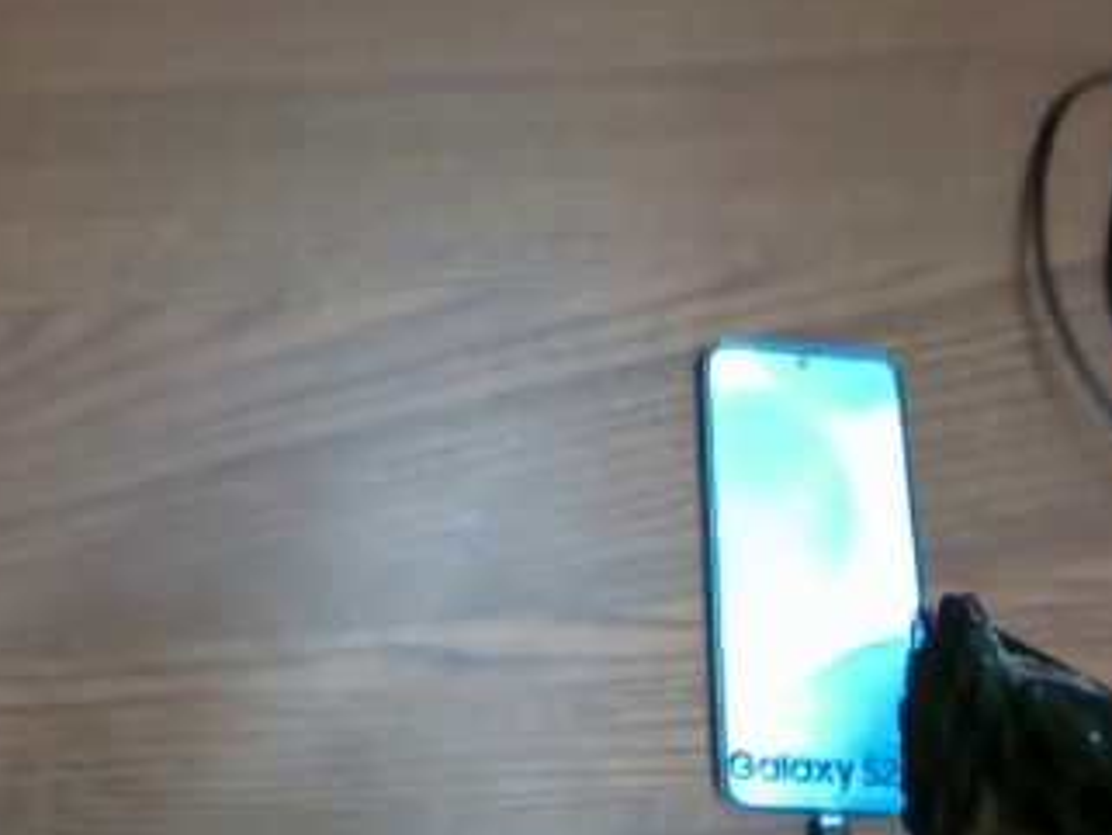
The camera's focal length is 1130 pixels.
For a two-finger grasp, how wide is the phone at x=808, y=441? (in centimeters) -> 7.5 centimeters
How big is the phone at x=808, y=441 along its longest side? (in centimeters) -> 15.9 centimeters
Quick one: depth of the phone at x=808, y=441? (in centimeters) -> 40.7 centimeters
